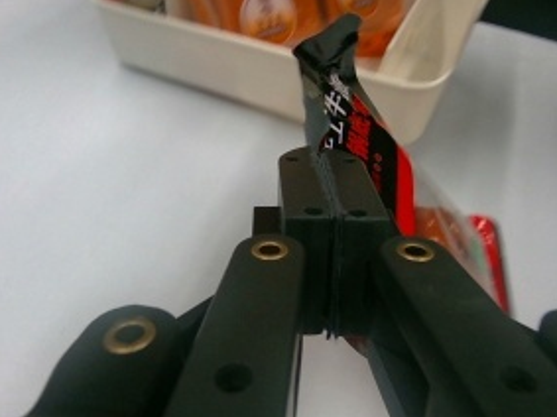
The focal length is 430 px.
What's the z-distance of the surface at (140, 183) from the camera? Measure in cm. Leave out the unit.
23.0

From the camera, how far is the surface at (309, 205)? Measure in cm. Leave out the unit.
9.2

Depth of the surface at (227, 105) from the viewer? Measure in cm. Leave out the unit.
27.7

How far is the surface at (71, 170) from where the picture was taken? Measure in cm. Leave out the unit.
23.4

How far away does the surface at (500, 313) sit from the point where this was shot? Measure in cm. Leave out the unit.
6.2

